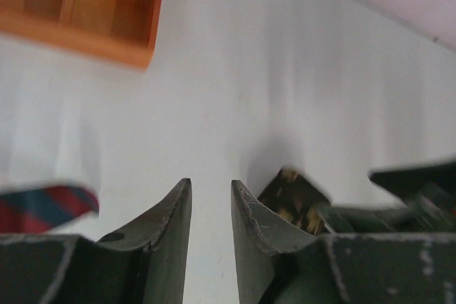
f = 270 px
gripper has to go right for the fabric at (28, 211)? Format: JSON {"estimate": false}
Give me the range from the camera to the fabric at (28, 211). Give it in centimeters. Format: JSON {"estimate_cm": 17.2}
